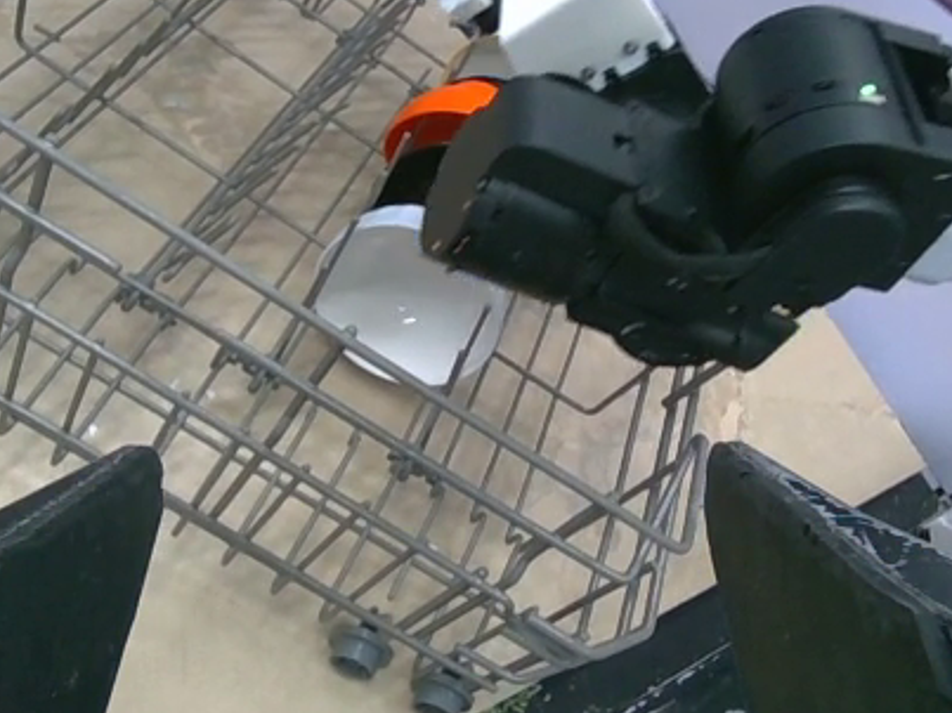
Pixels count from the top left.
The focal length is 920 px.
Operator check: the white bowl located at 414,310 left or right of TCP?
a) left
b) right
a)
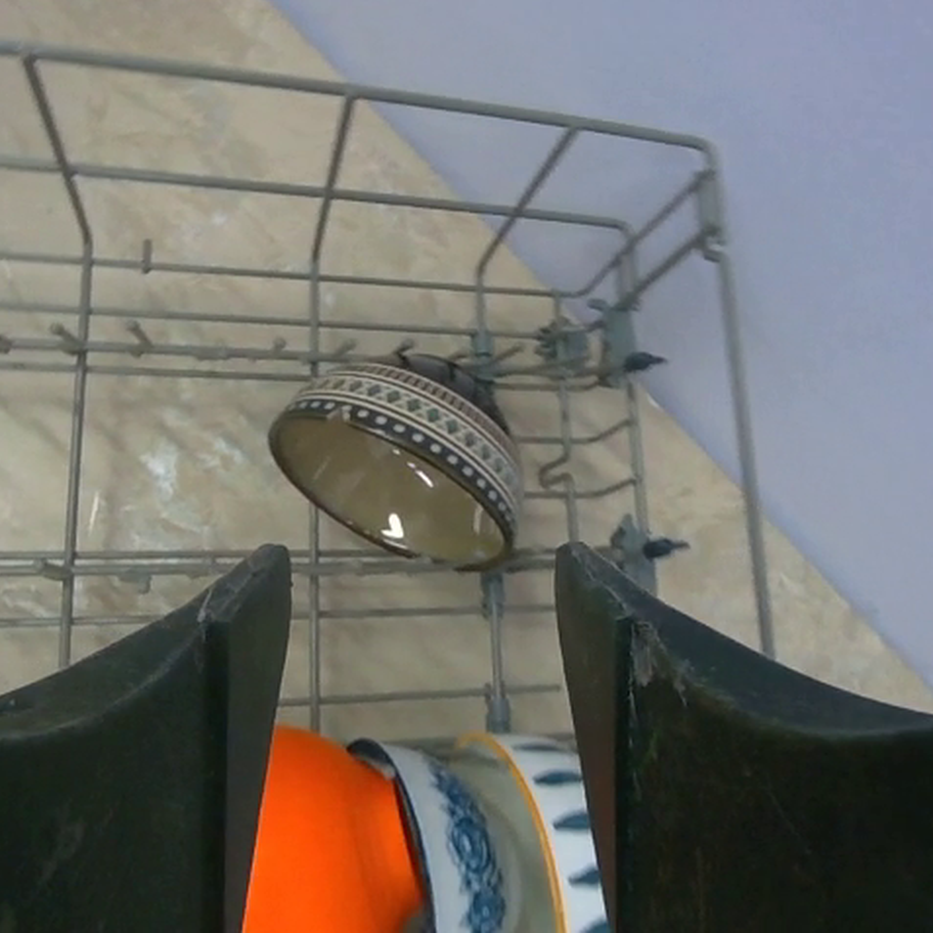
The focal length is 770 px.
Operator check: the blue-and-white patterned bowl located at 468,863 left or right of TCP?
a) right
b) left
a)
